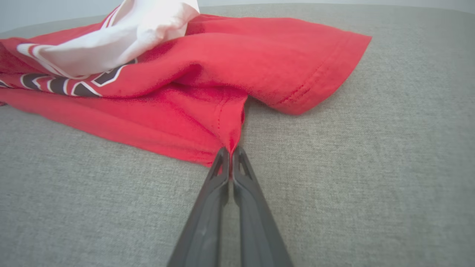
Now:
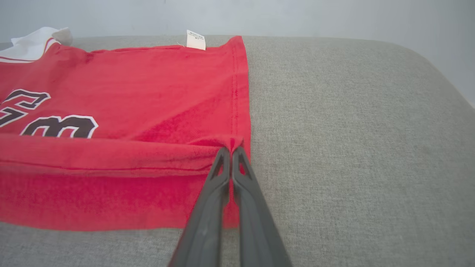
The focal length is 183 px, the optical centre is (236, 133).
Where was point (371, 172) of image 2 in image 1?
out of view
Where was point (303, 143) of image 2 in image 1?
[432, 74]
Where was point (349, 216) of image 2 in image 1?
out of view
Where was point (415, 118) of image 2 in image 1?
out of view
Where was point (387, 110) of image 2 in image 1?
out of view
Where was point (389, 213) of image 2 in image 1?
out of view
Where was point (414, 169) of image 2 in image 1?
out of view
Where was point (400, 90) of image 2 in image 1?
out of view
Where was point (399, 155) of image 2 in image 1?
out of view
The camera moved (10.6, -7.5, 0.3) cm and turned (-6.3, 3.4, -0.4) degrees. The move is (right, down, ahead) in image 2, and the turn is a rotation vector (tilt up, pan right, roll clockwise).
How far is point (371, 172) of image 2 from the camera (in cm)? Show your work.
Same point in image 1: out of view, so can't triangulate
Estimated depth ≈ 13.9 cm
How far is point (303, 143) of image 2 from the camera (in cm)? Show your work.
Same point in image 1: (432, 74)
Lens distortion: too large to triangulate
Estimated depth ≈ 14.9 cm
